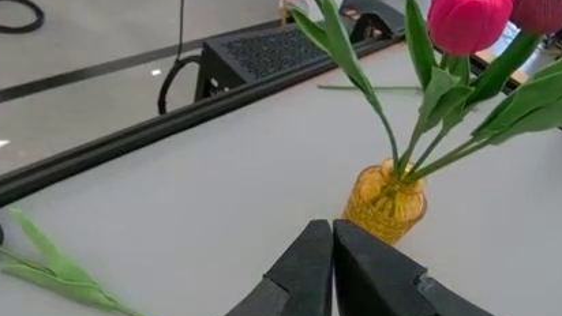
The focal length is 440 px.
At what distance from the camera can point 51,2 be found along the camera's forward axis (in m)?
2.21

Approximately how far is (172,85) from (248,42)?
573mm

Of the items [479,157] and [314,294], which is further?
[479,157]

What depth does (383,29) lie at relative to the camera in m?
0.82

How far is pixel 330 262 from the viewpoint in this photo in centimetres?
8.5

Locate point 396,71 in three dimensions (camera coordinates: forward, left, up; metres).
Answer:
(0.766, -0.200, 0.149)

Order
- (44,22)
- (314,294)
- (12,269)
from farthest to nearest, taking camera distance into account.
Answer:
(44,22), (12,269), (314,294)

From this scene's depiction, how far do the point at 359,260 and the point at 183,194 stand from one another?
15.30 inches

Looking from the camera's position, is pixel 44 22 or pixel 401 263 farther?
pixel 44 22

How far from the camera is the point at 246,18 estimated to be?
104.52 inches

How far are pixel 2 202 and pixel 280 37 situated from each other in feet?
3.46

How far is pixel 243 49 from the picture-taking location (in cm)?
122.7

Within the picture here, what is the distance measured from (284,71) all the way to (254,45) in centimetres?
62.8

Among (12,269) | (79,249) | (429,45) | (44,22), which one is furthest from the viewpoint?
(44,22)

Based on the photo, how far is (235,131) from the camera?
544mm

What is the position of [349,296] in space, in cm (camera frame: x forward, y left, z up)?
(9.0, -1.4, -2.9)

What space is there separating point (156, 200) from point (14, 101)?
151.6cm

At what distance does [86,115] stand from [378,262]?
1807mm

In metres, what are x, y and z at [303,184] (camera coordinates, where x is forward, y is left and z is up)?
(0.512, -0.026, -0.031)

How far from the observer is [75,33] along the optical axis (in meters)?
2.08

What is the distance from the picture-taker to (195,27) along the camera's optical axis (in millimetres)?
2412

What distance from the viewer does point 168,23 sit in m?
2.36

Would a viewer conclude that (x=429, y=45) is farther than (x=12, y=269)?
No
